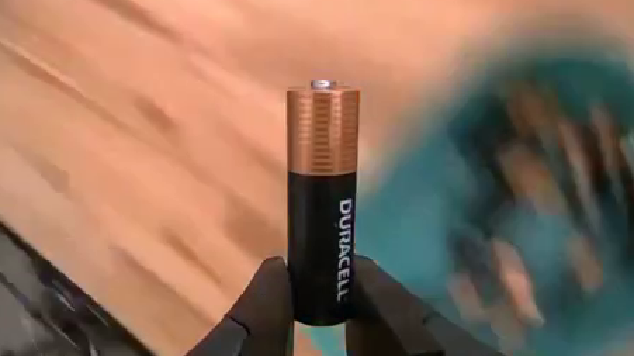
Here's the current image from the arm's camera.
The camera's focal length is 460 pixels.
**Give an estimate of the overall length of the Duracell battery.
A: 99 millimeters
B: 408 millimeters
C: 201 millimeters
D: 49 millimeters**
D

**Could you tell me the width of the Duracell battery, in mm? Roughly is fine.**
13 millimeters

